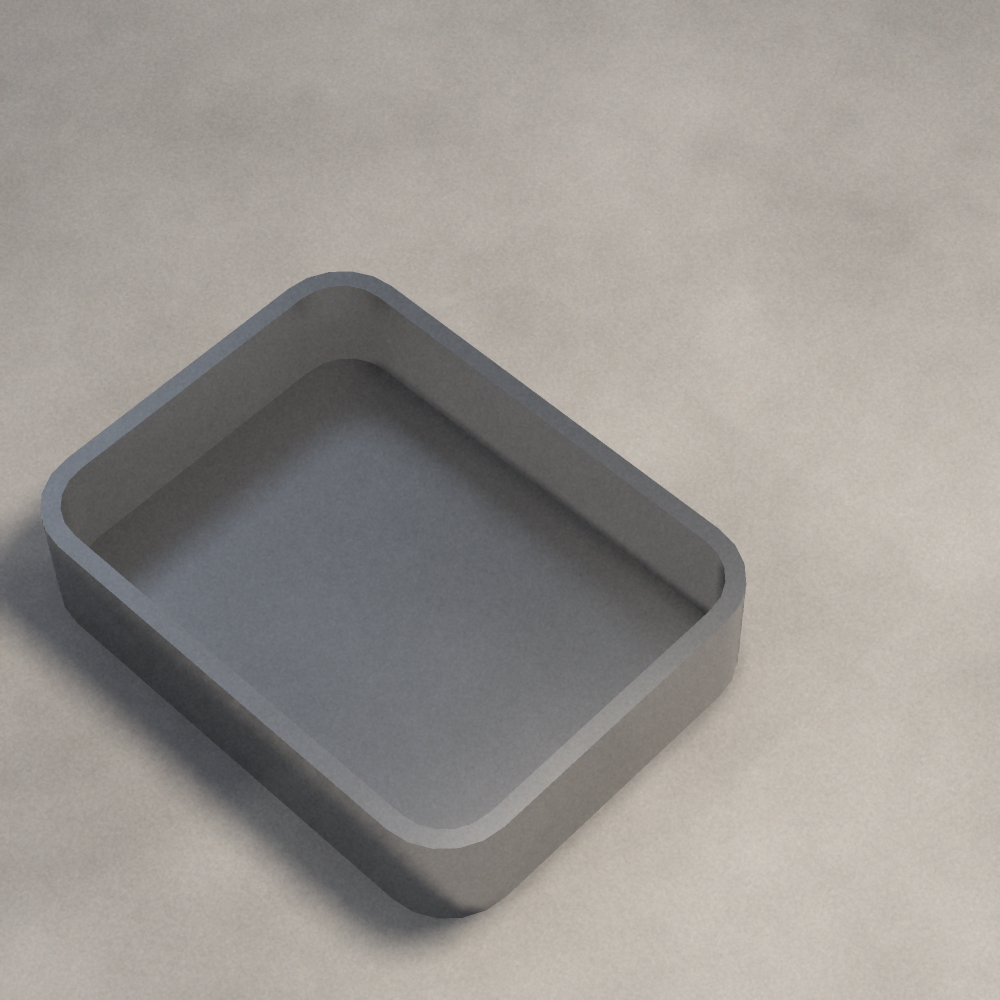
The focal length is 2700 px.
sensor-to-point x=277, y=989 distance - 50.3 cm
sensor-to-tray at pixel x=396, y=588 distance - 55.2 cm
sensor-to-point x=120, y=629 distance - 53.3 cm
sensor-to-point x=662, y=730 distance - 52.6 cm
